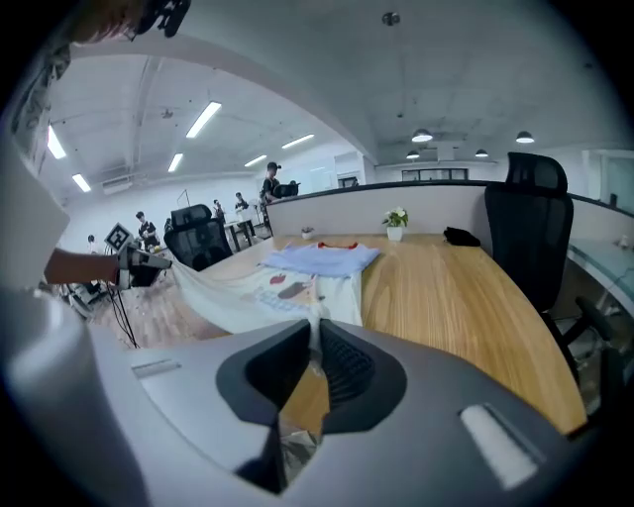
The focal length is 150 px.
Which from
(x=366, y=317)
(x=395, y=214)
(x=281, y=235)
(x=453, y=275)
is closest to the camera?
(x=366, y=317)

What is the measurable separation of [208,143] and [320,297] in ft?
15.512

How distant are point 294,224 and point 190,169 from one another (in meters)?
5.160

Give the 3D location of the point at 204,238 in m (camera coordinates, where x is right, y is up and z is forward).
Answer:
(-0.913, 0.090, 1.024)

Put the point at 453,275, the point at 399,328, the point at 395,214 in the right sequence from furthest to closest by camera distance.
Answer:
1. the point at 395,214
2. the point at 453,275
3. the point at 399,328

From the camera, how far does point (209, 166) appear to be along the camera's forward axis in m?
3.972

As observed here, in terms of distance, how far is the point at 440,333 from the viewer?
0.196 metres

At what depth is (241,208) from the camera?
11.130ft

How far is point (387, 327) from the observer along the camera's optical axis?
0.794ft

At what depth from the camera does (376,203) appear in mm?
707

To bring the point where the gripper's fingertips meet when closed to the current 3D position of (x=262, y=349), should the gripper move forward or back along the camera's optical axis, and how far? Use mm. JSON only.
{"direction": "back", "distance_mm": 38}

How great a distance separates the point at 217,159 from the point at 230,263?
5.476m

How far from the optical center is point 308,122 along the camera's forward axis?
2959mm

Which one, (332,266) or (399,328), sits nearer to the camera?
(399,328)

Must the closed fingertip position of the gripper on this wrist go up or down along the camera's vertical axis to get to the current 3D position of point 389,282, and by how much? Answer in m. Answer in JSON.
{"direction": "down", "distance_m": 0.033}

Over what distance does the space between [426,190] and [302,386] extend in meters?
0.800

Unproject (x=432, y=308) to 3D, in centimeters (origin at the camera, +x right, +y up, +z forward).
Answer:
(22.9, -12.0, 25.1)

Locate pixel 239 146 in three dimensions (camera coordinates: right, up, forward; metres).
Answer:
(-2.301, 2.976, 3.511)

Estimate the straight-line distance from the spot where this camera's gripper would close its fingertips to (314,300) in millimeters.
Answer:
222

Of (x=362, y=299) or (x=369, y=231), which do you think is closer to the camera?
(x=362, y=299)

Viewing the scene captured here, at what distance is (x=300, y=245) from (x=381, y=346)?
0.738 meters

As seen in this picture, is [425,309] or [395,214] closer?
[425,309]

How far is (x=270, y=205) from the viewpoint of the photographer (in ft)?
3.371

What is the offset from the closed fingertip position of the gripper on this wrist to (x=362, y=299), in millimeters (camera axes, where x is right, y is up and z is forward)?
(104, -61, 221)

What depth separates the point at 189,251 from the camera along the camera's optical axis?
904 millimetres

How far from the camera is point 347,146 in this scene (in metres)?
3.650

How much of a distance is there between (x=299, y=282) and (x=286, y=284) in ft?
0.120
